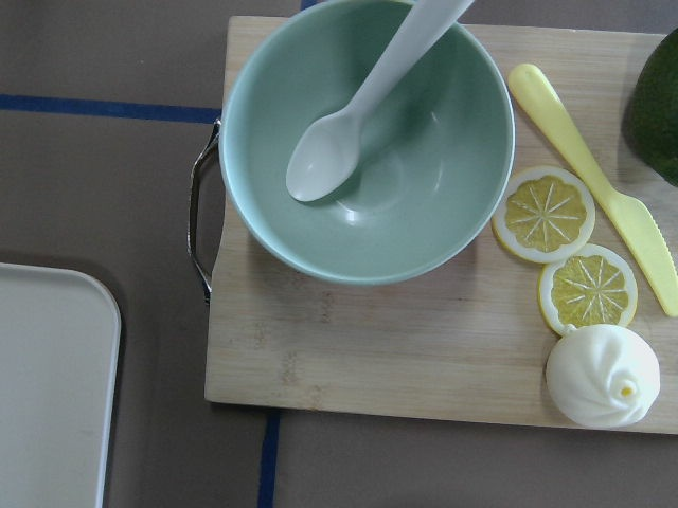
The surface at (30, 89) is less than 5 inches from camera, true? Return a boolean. false
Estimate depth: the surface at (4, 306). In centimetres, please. 31.8 centimetres
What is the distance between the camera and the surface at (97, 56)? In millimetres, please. 320 millimetres
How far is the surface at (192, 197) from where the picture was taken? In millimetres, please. 315 millimetres
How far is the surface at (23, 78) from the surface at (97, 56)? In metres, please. 0.052 metres
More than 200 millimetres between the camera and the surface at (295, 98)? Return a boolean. true
